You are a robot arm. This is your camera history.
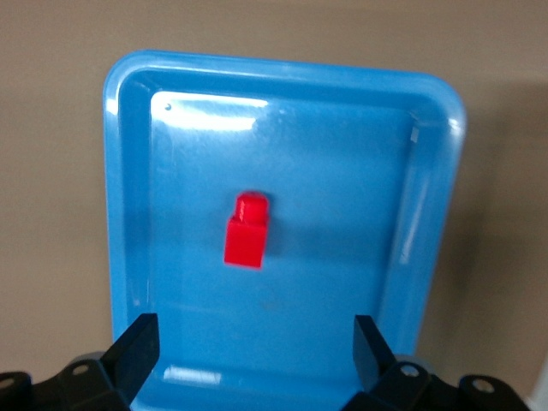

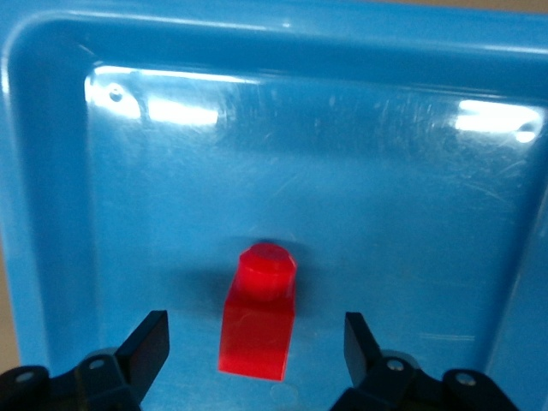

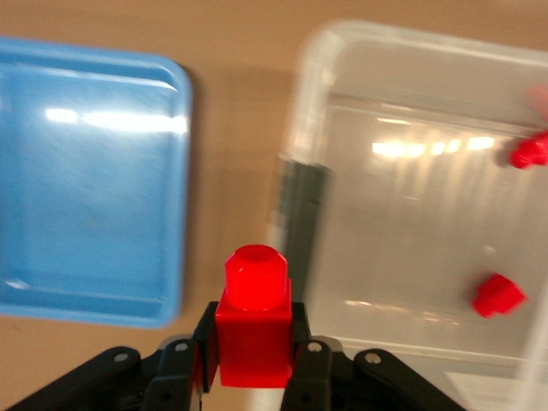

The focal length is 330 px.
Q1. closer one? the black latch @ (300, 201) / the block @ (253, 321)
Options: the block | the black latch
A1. the block

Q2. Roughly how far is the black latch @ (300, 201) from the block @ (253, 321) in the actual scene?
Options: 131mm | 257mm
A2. 131mm

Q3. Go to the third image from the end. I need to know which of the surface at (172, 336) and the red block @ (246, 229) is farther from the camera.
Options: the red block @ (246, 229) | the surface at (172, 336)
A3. the surface at (172, 336)

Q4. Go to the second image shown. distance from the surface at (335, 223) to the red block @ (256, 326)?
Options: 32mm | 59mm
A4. 59mm

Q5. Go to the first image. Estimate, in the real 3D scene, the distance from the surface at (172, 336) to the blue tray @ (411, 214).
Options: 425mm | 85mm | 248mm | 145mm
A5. 248mm

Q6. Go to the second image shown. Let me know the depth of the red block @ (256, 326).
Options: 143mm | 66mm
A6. 143mm

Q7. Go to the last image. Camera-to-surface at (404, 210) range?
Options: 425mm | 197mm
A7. 425mm

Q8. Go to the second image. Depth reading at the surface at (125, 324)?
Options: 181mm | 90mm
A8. 181mm

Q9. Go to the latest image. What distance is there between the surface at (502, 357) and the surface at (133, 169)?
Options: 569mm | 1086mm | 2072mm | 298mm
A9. 569mm

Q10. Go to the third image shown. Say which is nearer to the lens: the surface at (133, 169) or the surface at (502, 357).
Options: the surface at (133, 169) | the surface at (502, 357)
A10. the surface at (133, 169)

